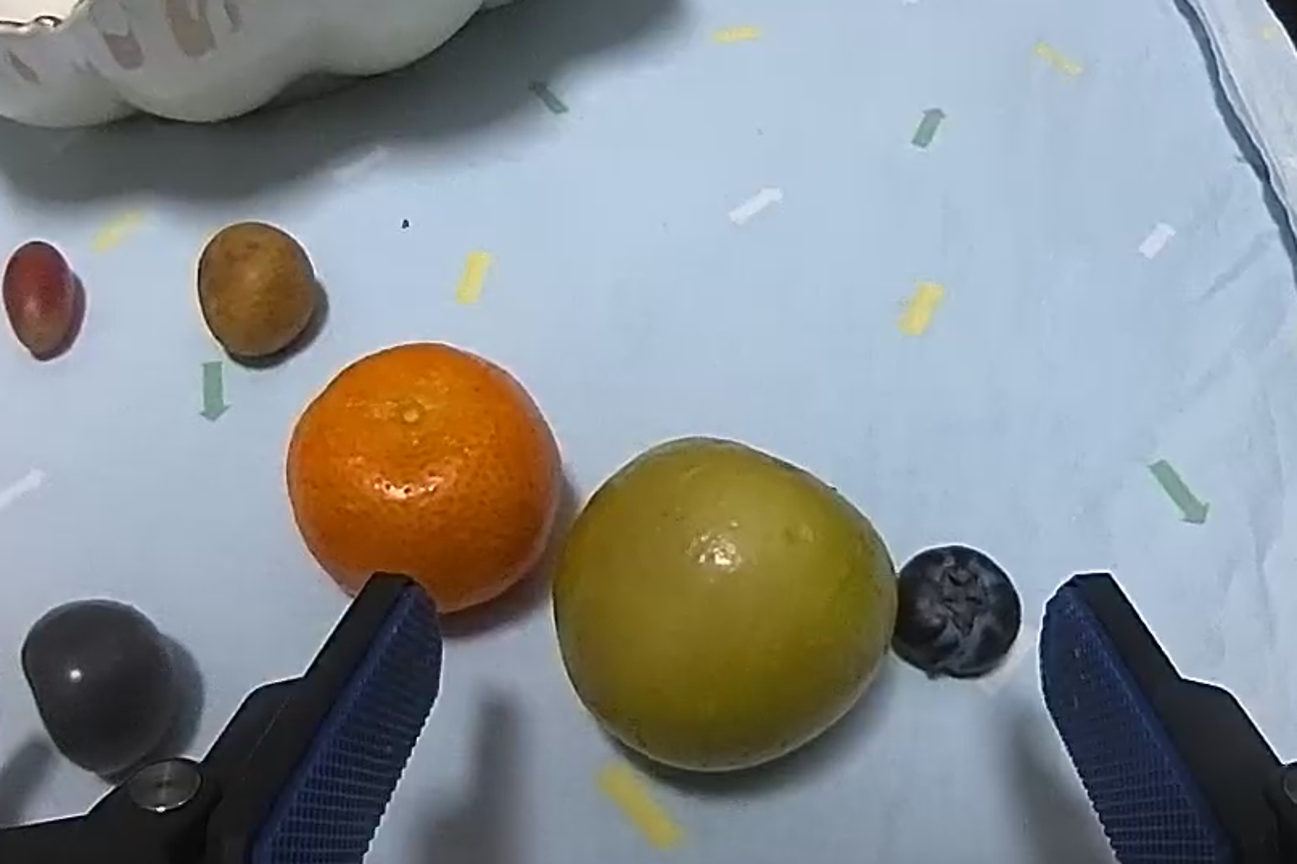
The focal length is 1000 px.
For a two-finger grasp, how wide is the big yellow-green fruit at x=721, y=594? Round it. I'd estimate 4cm.
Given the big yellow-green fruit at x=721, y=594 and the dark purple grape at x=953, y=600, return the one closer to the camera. The big yellow-green fruit is the nearer one.
